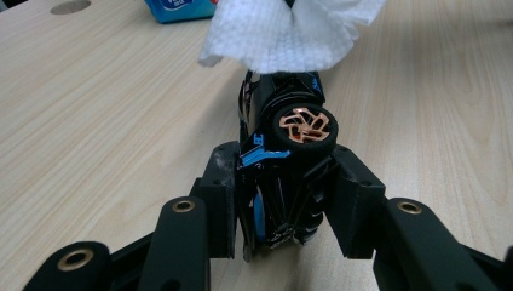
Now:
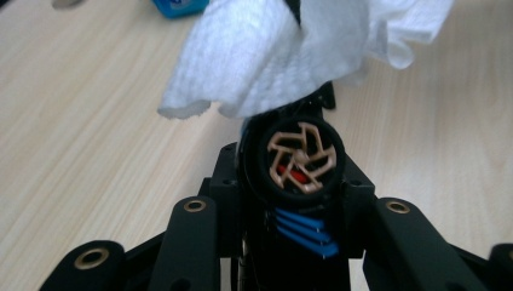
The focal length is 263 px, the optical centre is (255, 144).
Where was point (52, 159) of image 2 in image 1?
[13, 130]
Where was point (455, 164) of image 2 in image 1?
[440, 138]
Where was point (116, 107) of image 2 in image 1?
[95, 87]
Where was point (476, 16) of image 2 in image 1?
[444, 28]
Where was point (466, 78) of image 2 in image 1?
[442, 71]
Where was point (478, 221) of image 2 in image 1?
[469, 189]
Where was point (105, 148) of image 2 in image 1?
[75, 121]
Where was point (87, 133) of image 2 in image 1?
[58, 109]
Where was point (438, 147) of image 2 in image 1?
[421, 124]
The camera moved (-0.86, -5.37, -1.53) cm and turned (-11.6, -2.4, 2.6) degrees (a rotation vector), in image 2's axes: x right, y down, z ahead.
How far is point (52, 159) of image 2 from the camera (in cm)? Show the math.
Same point in image 1: (13, 130)
Lens distortion: small
Corrected for the turn = (13, 130) rotated by (11.6, 2.4, -2.6) degrees = (25, 88)
Parallax in y = 88 − 159 = -71 px
Pixels from centre = 88 − 144 = -56 px
Depth = (focal length × move down − pixels from centre × move ahead) ÷ parallax = (263 × (-5.37) − (-56) × (-1.53)) ÷ (-71) = (-1412.31 − 85.68) ÷ (-71) = -1497.99 ÷ (-71) = 21.1 cm
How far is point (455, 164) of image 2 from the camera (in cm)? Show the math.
Same point in image 1: (440, 138)
Lens distortion: small
Corrected for the turn = (440, 138) rotated by (11.6, 2.4, -2.6) degrees = (461, 73)
Parallax in y = 73 − 164 = -91 px
Pixels from centre = 73 − 144 = -71 px
Depth = (focal length × move down − pixels from centre × move ahead) ÷ parallax = (263 × (-5.37) − (-71) × (-1.53)) ÷ (-91) = (-1412.31 − 108.63) ÷ (-91) = -1520.94 ÷ (-91) = 16.7 cm
